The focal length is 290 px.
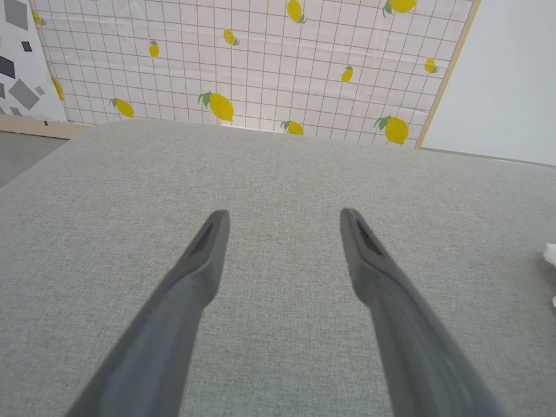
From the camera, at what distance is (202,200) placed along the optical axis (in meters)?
0.29

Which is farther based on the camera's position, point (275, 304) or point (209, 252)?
point (275, 304)

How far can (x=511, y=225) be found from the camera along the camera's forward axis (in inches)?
11.99

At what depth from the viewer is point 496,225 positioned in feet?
0.99

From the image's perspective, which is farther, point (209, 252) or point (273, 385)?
point (273, 385)

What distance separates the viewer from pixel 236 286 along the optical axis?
0.724 ft

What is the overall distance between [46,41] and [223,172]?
96.1cm

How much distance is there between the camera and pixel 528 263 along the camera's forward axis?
261 millimetres

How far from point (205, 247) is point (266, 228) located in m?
0.18

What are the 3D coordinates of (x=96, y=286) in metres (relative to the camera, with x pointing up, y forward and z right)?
(-0.059, 0.210, -0.137)

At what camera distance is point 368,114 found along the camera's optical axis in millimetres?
910

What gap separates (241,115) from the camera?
0.95 metres

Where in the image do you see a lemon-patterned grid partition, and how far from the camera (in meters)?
(251, 63), 0.841 meters

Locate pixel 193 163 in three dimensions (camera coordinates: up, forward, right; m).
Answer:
(0.057, 0.351, -0.106)

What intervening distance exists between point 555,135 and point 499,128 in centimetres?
23.1

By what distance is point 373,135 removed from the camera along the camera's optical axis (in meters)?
0.95

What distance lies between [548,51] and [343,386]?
50.77 inches

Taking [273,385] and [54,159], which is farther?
[54,159]
